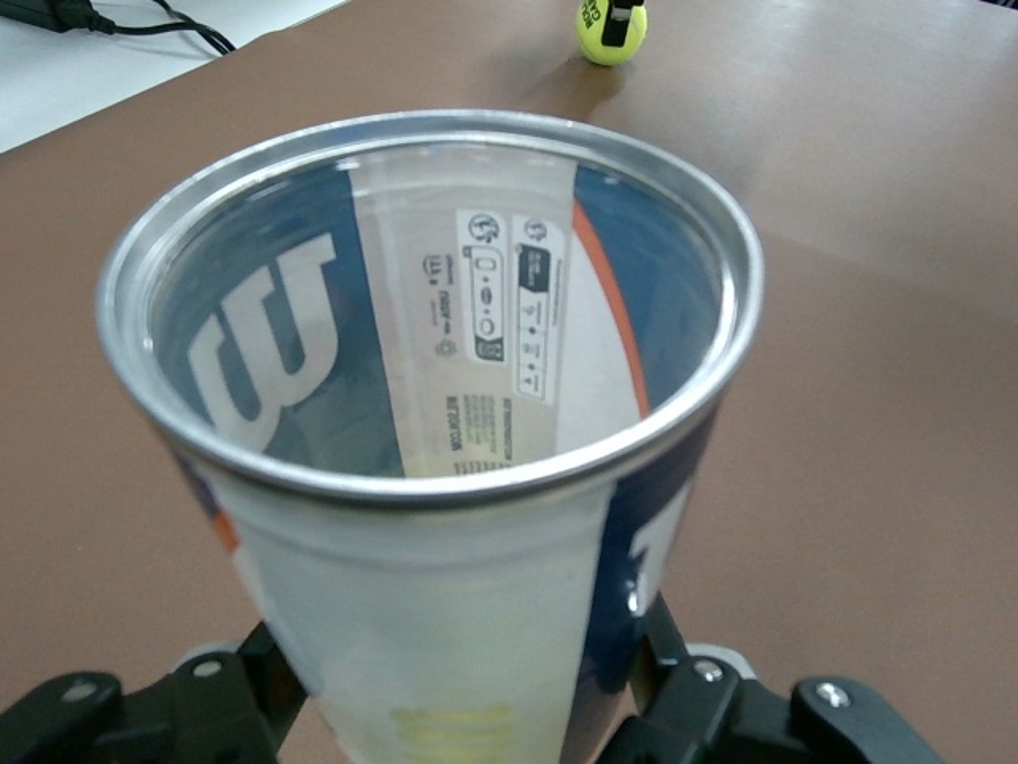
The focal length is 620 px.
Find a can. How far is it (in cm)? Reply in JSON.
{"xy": [430, 349], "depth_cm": 16.0}
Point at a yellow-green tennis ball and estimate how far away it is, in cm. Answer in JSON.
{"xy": [598, 51], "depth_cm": 59.1}
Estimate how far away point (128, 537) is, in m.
0.26
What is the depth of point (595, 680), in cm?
11.3
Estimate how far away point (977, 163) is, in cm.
56.1
